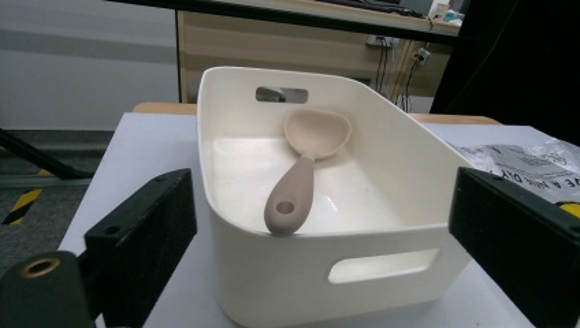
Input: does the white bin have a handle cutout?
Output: Yes, it does.
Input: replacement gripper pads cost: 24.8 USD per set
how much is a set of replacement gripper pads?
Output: 24.8 USD per set
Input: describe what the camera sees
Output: A beige spoon rests in a white plastic bin on a light-coloured table, with dark gripper fingers on either side and a crinkled plastic package to the right.
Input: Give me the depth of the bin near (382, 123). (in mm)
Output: 338
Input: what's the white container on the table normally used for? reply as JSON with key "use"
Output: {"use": "storing and carrying small items"}
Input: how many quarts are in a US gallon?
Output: There are 4 quarts in a US gallon.
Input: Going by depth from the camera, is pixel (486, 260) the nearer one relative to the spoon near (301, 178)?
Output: yes
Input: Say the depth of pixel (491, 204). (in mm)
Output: 81
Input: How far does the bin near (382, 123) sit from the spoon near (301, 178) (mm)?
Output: 190
